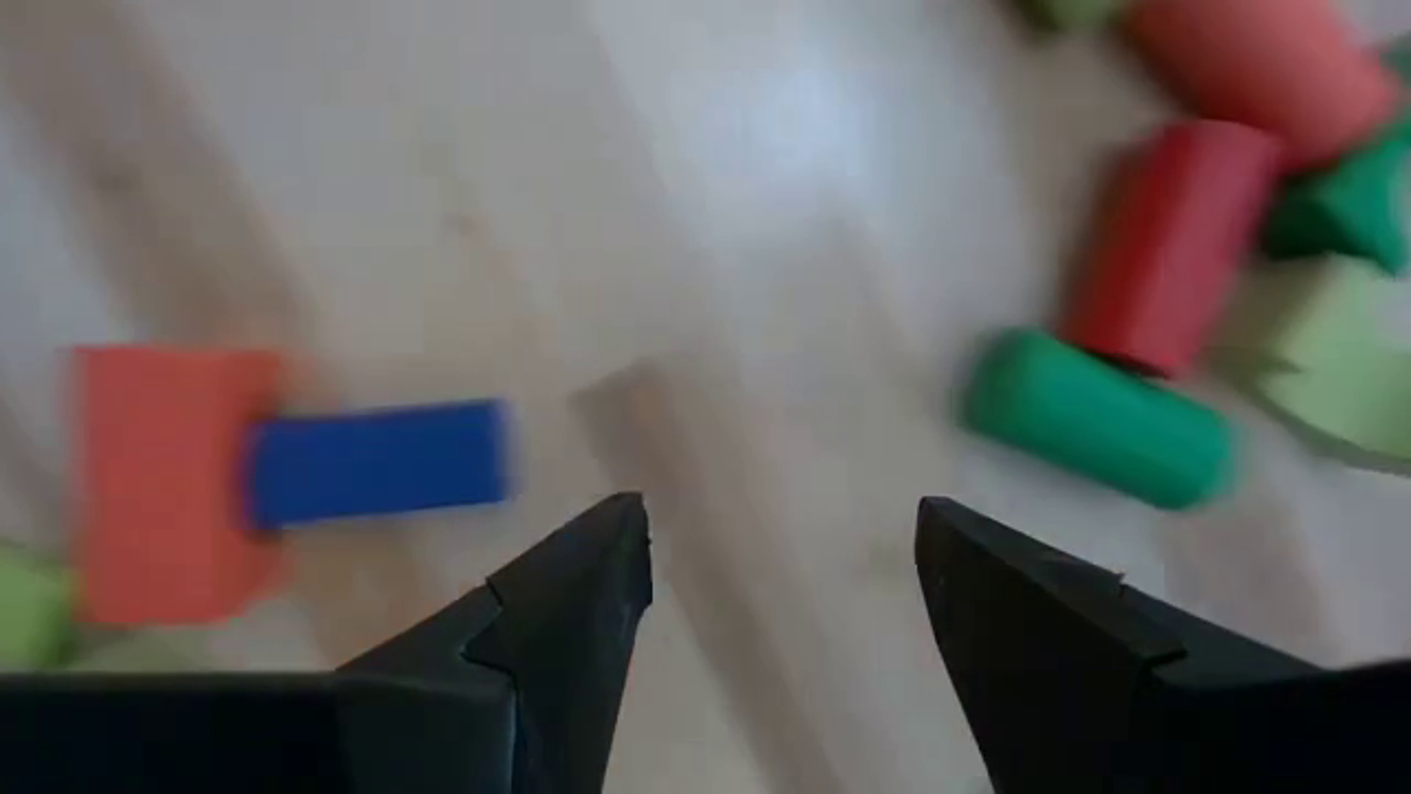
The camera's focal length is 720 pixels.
The vector from the blue bar near [378, 462] to the red cylinder near [1167, 243] has a length of 0.19 m.
The true length of the blue bar, not its pixel size, is 0.06 m.
Going straight from the green cylinder near [1096, 420] to the red block near [153, 479] covers 0.21 m.
